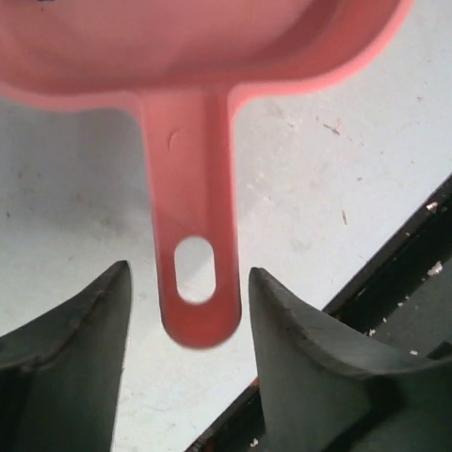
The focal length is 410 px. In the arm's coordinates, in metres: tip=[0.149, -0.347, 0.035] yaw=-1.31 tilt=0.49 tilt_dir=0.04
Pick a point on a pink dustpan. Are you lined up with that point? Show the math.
Pink dustpan: pixel (169, 60)
Spot straight below the gripper: (188, 275)
Gap right in the image ≈ -0.004 m
Gap up in the image ≈ 0.074 m
Image right, in the arm's axes = (cos(yaw), sin(yaw)) = (cos(-1.31), sin(-1.31)) = (0.258, -0.966)
Image up, in the arm's axes = (-sin(yaw), cos(yaw)) = (0.966, 0.258)
Move = gap right × image right + gap up × image up = -0.004 × (0.258, -0.966) + 0.074 × (0.966, 0.258) = (0.070, 0.023) m
New position = tip + move = (0.149, -0.347) + (0.070, 0.023) = (0.219, -0.324) m
Distance to move = √(0.070² + 0.023²) = 0.074 m
Lined up (within 0.02 m)? 0.074 ≥ 0.02, so no
